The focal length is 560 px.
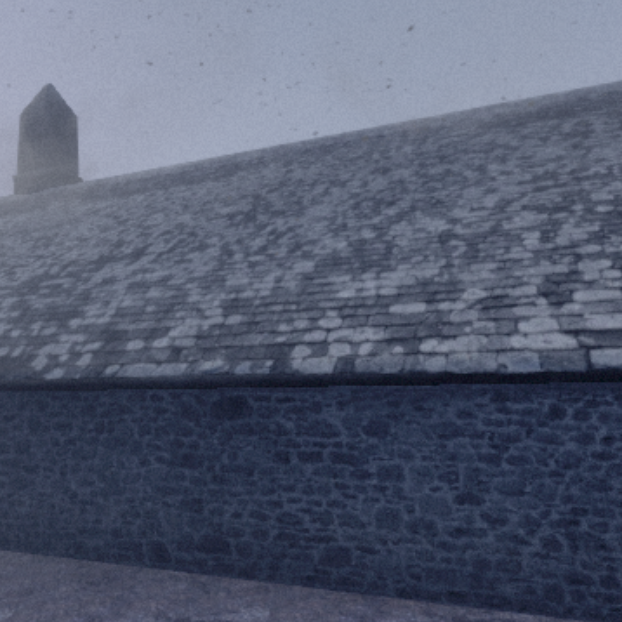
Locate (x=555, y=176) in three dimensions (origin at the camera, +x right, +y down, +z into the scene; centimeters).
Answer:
(449, -251, 1014)

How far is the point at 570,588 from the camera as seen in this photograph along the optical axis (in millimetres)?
6773

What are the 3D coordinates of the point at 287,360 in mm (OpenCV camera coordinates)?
(-349, 700, 8232)

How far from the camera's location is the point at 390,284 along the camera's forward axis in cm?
901

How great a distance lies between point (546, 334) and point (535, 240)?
7.18ft

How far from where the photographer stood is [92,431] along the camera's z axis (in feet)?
30.7

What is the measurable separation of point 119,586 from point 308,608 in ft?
9.35

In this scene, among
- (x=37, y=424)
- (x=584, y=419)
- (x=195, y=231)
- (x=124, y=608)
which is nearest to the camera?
(x=584, y=419)

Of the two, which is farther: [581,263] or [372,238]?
[372,238]

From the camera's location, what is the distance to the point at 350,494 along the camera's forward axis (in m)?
7.76

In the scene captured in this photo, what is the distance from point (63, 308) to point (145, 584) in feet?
19.1

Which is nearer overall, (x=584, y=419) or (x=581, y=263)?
(x=584, y=419)

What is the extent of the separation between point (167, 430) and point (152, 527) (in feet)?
4.93

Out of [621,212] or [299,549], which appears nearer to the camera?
[299,549]

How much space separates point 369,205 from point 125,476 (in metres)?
6.72

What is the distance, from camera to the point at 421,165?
39.9 feet

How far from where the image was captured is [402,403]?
24.8 ft

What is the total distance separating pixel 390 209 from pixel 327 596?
6.78 m

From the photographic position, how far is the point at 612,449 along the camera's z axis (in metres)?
6.68

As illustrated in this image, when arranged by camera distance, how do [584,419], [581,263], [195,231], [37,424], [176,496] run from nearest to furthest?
[584,419]
[581,263]
[176,496]
[37,424]
[195,231]

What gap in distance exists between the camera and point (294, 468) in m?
8.07

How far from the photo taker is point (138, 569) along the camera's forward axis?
878cm

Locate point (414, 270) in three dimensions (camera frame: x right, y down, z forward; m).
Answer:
(1.69, -0.70, 9.11)
